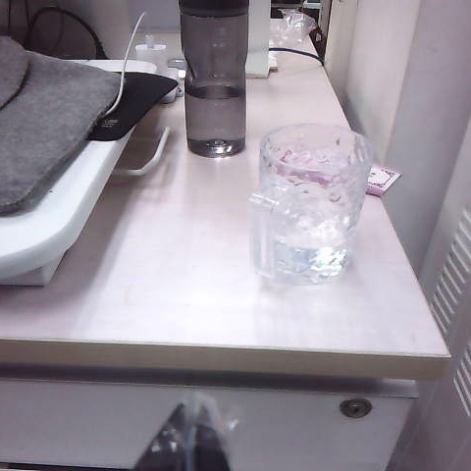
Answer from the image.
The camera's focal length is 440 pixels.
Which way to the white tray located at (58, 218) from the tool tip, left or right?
left
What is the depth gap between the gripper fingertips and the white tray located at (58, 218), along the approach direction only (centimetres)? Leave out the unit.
20.1
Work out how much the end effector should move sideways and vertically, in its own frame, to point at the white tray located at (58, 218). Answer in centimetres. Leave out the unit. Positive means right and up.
-10.8, -5.5
